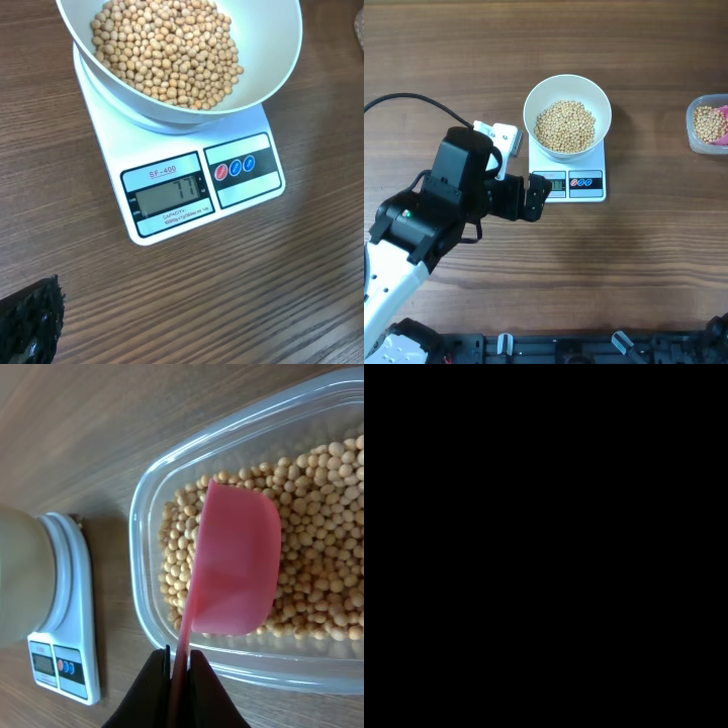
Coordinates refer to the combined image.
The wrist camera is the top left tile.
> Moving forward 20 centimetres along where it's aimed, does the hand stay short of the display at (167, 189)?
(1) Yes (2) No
2
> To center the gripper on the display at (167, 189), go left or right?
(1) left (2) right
1
